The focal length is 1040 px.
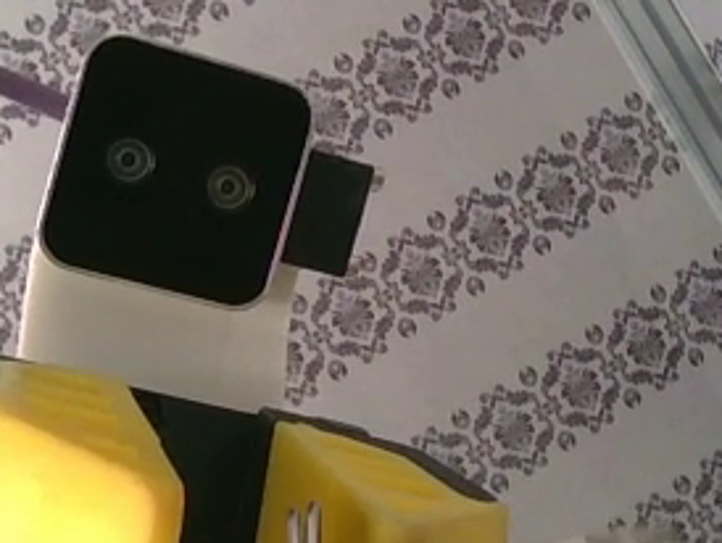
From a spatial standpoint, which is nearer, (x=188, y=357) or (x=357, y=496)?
(x=357, y=496)

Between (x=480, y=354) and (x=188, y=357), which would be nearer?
(x=188, y=357)

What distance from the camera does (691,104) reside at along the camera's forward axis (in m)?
0.785

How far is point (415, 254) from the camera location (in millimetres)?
772

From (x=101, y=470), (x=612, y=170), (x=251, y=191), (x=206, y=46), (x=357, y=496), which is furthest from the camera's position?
(x=612, y=170)

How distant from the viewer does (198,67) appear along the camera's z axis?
179 millimetres

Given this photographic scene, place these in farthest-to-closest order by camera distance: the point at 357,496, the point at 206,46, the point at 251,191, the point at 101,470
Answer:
1. the point at 206,46
2. the point at 251,191
3. the point at 357,496
4. the point at 101,470

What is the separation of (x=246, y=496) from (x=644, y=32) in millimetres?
683

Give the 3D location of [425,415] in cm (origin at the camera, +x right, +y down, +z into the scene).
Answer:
(4.7, 10.5, 77.2)

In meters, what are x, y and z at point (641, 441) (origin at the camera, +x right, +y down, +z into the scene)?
(0.210, 0.128, 0.798)

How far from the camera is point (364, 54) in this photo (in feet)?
2.514

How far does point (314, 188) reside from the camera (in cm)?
19.4

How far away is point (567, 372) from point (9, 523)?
0.717 metres

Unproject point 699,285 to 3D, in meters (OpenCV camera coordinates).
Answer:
(0.257, 0.011, 0.805)

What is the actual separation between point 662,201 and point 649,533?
0.251 m

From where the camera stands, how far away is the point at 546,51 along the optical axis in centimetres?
78.8

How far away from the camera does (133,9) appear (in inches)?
29.04

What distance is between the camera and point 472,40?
779 millimetres

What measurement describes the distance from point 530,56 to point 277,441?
2.196 ft

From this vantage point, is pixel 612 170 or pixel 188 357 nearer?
pixel 188 357

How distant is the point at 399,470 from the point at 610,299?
67.6 centimetres

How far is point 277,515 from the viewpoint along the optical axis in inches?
5.94

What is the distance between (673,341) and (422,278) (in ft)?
0.653
